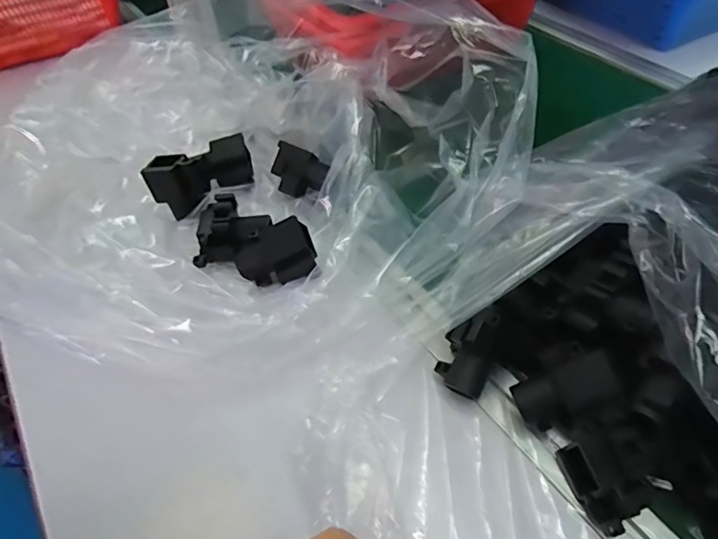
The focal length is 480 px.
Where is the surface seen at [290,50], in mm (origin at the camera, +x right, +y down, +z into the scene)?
(-78, -253, 564)

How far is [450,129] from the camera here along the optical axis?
1.574 feet

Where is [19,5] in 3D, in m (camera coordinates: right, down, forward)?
(-0.529, -0.412, 0.784)

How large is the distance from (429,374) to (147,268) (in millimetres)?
272

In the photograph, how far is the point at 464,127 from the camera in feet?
1.552

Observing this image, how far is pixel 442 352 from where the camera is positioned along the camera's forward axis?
39.9cm

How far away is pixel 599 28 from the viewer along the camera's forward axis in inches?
29.42

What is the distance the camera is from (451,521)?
1.042 feet

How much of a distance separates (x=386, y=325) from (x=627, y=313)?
0.180 m

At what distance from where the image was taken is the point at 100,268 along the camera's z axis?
0.453 metres

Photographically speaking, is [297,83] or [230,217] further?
[297,83]

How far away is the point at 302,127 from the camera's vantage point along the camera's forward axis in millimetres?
591

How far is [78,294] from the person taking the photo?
1.465 ft

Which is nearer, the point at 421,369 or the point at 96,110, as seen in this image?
the point at 421,369

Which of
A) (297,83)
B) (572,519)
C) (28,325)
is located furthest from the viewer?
(297,83)

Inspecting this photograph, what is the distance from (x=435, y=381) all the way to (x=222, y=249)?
244 mm

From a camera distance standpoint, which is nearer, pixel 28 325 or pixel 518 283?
pixel 518 283

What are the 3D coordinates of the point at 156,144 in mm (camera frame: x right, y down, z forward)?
(-229, -142, 564)

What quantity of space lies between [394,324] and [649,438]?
0.630ft

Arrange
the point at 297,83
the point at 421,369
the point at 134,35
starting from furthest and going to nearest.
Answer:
the point at 134,35 → the point at 297,83 → the point at 421,369

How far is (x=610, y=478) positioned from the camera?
294mm

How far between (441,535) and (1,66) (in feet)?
3.260

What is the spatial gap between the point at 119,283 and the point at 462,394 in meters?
0.315
